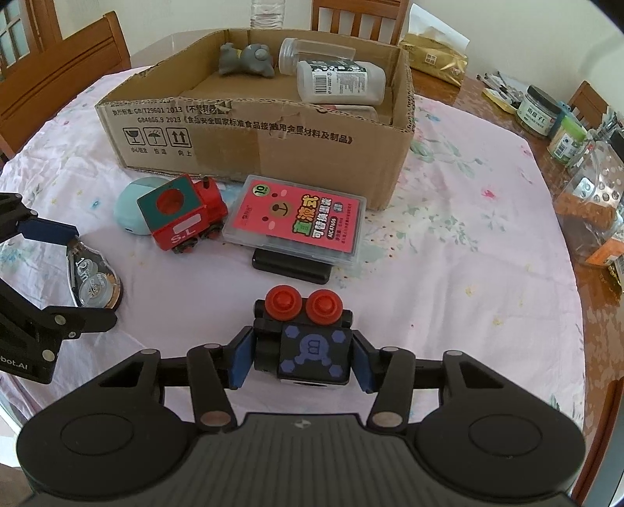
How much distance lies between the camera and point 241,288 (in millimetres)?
181

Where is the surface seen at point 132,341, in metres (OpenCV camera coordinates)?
(-0.107, 0.047, 0.158)

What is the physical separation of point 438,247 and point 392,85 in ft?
0.841

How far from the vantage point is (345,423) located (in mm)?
56

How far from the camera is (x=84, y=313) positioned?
0.430 feet

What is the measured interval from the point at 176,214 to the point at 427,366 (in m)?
0.143

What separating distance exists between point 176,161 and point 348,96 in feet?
0.572

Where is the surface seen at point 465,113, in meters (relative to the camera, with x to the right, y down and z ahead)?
(0.237, -0.224, 0.331)

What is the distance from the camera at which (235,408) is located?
0.143m

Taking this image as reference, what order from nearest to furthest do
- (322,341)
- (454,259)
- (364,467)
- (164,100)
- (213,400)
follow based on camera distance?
(364,467) → (213,400) → (322,341) → (164,100) → (454,259)

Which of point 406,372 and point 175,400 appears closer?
point 406,372

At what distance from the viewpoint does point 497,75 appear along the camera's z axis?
0.878 meters

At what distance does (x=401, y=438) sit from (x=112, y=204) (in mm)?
264

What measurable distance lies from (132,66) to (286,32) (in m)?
0.354

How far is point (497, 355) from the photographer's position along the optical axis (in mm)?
162

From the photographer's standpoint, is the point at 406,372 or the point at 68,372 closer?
the point at 406,372

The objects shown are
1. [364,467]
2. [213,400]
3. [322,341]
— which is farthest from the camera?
[322,341]

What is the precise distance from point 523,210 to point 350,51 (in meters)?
0.267

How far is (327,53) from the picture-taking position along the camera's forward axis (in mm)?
279

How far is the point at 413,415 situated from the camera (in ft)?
0.468

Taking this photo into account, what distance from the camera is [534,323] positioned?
0.174m

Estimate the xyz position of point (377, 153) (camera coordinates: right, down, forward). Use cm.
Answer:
(4.7, -7.1, 16.7)

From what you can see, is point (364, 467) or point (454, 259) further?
point (454, 259)
